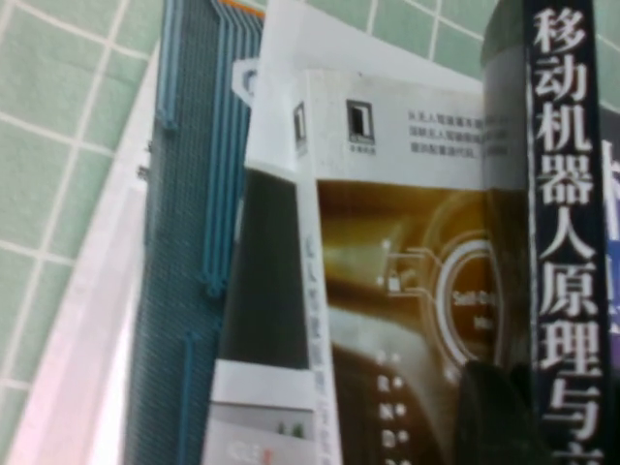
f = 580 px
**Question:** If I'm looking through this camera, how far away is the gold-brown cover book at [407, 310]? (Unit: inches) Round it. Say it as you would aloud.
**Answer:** Six inches.

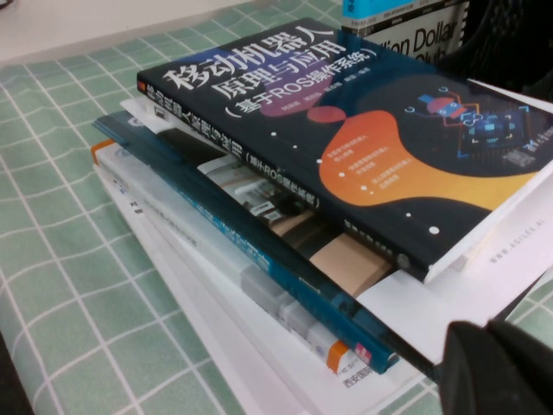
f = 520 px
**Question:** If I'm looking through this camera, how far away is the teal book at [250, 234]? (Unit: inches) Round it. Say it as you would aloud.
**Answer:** Twelve inches.

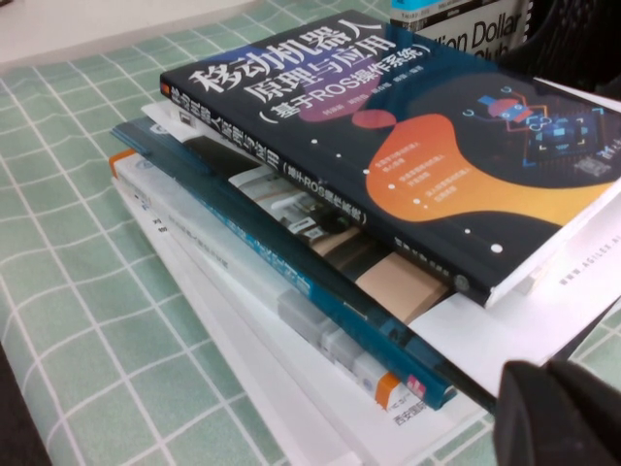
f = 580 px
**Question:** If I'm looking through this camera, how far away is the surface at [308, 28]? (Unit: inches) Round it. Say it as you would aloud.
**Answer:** Seventeen inches.

